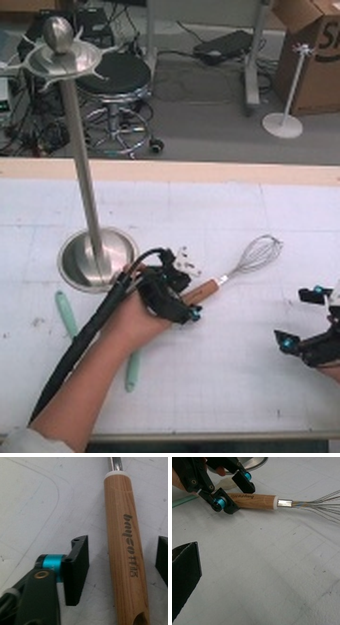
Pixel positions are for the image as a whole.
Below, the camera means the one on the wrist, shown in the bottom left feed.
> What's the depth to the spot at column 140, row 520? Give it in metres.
0.114 m.
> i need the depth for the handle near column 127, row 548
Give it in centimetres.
8.7 cm.
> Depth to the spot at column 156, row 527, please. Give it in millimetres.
110 mm.
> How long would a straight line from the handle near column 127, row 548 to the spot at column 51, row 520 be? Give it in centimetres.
6.7 cm.
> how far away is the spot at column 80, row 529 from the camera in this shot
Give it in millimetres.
119 mm.
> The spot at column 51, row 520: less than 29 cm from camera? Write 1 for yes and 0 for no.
1
